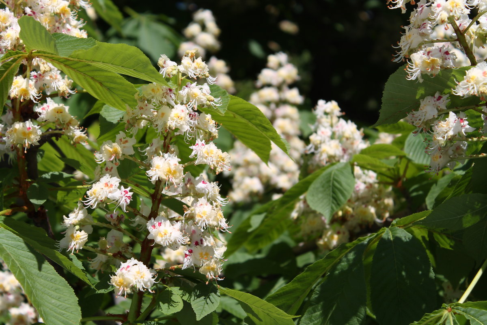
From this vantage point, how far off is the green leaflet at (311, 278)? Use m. 0.66 meters
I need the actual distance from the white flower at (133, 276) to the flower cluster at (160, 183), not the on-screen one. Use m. 0.08 meters
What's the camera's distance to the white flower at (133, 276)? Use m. 0.58 meters
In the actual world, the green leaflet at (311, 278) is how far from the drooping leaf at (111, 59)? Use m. 0.25 meters
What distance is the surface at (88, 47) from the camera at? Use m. 0.60 meters
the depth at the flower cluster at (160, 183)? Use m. 0.61 meters
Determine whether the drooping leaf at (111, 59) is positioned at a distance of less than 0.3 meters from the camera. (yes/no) No
